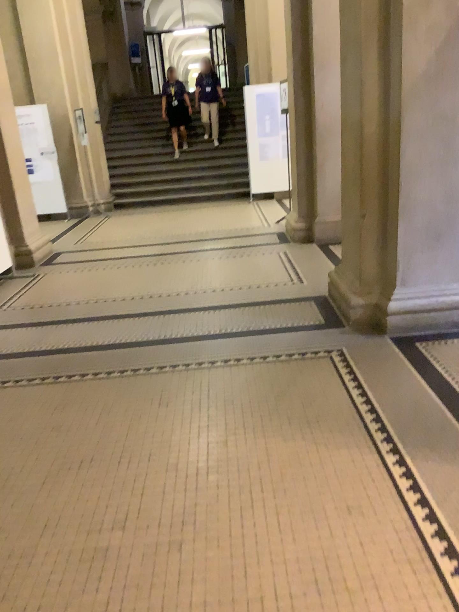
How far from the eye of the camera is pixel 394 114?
3074 mm

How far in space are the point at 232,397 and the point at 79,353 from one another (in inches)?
48.9

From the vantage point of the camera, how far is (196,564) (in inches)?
67.4

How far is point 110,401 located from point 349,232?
2.09 metres

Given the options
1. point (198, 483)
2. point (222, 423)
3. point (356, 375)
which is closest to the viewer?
point (198, 483)

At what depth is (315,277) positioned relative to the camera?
464 centimetres

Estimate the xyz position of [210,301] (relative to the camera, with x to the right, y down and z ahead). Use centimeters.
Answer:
(-15, 2, 420)

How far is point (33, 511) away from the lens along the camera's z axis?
2.03 meters

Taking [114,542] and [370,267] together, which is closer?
[114,542]

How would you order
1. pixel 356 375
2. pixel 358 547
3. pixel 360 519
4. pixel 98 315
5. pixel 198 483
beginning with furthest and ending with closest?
1. pixel 98 315
2. pixel 356 375
3. pixel 198 483
4. pixel 360 519
5. pixel 358 547

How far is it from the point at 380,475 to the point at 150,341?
6.26 ft

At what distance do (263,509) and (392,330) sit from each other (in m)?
1.82

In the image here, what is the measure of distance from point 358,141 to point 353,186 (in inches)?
12.9

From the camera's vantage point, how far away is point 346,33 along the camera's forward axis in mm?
3098

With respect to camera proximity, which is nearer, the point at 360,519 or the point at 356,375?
the point at 360,519

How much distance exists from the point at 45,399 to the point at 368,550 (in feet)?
6.34

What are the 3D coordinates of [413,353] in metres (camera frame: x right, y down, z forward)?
(1.10, 0.32, 3.04)

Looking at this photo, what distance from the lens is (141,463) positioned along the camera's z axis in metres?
2.25

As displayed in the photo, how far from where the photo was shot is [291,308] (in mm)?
3939

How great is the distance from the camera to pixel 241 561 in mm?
1704

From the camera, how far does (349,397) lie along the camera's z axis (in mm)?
2619

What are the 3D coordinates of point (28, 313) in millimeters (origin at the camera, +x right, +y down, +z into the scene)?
(-1682, 117, 4309)

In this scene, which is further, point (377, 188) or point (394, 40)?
point (377, 188)
